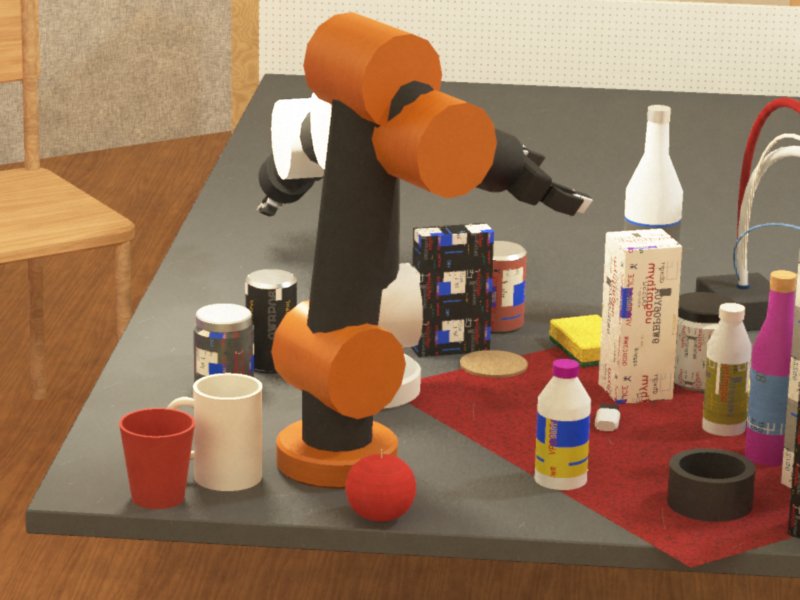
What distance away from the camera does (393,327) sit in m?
3.16

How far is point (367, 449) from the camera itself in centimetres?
297.0

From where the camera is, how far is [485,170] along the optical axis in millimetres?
2849

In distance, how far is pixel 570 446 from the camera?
2.94 m

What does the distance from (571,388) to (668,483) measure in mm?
155

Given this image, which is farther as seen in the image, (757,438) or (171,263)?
(171,263)

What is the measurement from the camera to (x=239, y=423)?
2911 millimetres

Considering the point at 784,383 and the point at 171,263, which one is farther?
the point at 171,263

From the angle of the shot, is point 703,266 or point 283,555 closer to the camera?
point 703,266

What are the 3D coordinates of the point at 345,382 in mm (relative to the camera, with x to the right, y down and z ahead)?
(-62, 94, 2907)

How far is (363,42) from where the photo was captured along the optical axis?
281.7 centimetres

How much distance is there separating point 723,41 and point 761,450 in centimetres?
169.1

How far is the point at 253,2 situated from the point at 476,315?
226.3 centimetres

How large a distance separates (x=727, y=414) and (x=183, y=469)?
686mm

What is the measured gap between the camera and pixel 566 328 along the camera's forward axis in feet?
11.09

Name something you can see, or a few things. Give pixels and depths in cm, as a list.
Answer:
- coaster [493,364]: 331.8 cm
- cup [157,455]: 285.3 cm

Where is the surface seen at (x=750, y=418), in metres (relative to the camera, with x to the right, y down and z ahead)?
(0.418, 0.141, 3.037)

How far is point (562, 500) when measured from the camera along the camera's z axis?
2.93 metres
